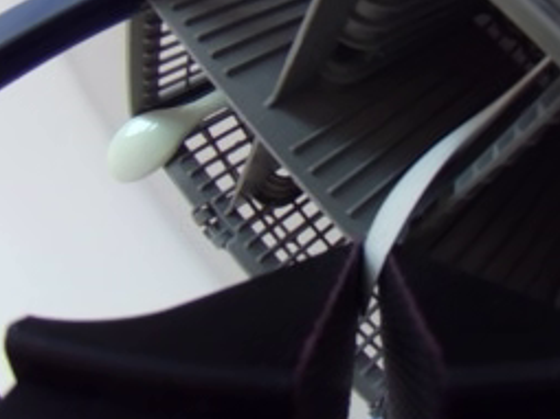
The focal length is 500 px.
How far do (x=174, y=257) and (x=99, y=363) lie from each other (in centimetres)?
61.8

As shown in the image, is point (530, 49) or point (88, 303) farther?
point (88, 303)

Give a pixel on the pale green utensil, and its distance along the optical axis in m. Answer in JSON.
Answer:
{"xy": [146, 148], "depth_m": 0.190}

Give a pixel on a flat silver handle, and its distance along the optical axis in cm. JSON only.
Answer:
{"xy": [422, 180], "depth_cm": 10.8}

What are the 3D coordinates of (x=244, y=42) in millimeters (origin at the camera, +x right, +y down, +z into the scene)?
(-11, -46, 135)

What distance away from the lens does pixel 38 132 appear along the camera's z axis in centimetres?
64.5

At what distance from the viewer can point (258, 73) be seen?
132 mm

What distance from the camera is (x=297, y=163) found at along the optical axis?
125mm

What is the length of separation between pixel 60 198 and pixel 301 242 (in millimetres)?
526

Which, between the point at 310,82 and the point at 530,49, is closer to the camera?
the point at 310,82

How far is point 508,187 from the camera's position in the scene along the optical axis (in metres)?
0.138

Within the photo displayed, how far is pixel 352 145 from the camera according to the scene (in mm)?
129

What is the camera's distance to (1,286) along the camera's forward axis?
0.561 metres

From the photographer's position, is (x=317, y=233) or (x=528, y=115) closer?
(x=528, y=115)

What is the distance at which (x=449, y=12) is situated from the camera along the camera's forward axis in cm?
14.1

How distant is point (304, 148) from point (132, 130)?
0.093 m

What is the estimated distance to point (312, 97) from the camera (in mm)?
133

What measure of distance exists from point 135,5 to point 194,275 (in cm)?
53.4

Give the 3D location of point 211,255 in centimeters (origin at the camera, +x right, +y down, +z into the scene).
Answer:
(-8.4, 5.7, 60.7)
